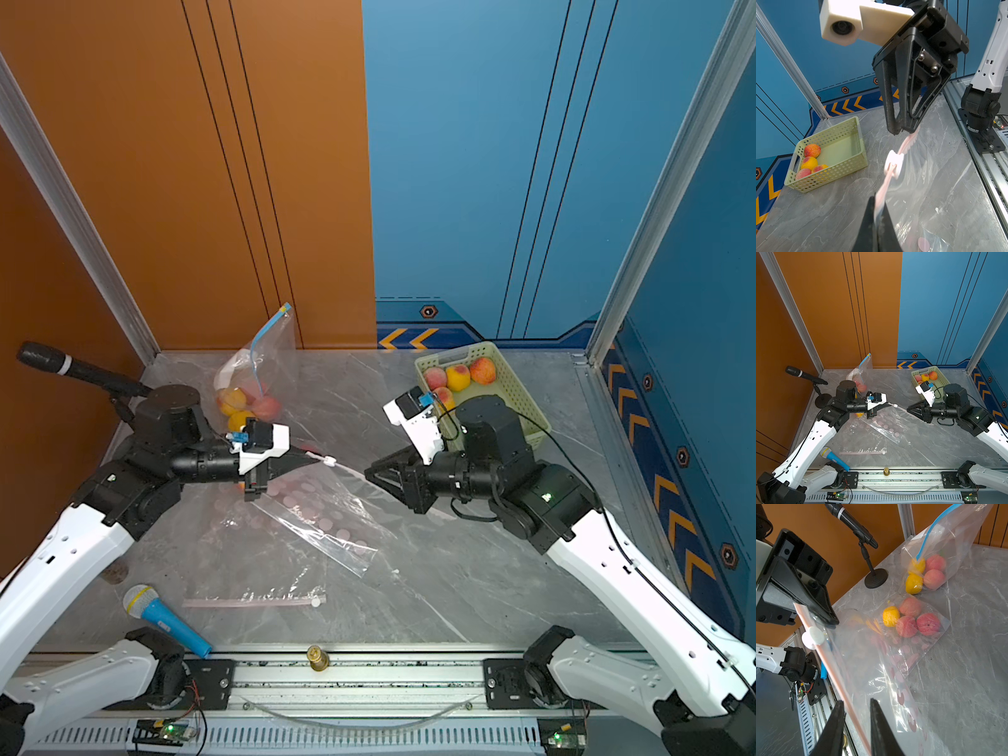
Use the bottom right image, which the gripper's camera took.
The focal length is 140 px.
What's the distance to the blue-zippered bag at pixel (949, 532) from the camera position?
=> 41.6 centimetres.
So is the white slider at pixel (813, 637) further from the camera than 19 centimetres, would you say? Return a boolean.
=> False
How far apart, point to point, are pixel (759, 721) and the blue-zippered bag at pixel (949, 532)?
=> 86.6 centimetres.
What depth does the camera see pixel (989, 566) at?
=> 51.8 centimetres.
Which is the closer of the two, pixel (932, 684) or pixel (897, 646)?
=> Pixel (932, 684).
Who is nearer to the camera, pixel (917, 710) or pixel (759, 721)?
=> Pixel (917, 710).
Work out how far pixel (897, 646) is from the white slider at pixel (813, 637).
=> 38.0 centimetres.
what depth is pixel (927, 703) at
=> 36.6 centimetres.
